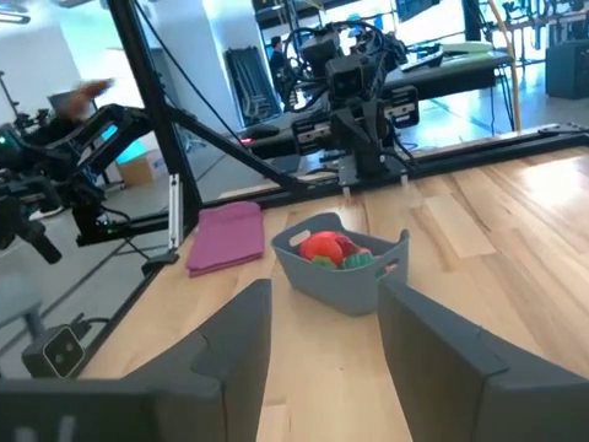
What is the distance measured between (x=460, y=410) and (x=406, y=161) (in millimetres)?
742

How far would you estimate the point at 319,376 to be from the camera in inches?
13.33

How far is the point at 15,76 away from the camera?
4.65 m

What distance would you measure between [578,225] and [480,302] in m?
0.19

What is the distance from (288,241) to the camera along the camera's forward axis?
1.649 ft

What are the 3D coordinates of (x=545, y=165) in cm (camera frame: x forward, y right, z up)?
(64.9, 41.2, 9.2)

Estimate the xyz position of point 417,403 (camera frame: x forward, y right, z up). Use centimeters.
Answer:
(8.1, 2.5, -3.7)

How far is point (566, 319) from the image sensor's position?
0.33 metres

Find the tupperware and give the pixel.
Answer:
[341, 263]

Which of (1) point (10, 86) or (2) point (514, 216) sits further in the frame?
(1) point (10, 86)

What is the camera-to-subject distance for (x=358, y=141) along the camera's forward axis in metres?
0.55

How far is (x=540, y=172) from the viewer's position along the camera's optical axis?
0.63 metres

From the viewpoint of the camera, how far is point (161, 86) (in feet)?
2.40

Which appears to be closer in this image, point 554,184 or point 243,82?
point 554,184

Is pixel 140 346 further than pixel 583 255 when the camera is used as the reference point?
Yes

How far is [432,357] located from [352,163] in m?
0.75

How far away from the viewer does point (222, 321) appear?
0.08 m

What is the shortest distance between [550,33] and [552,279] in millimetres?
5206
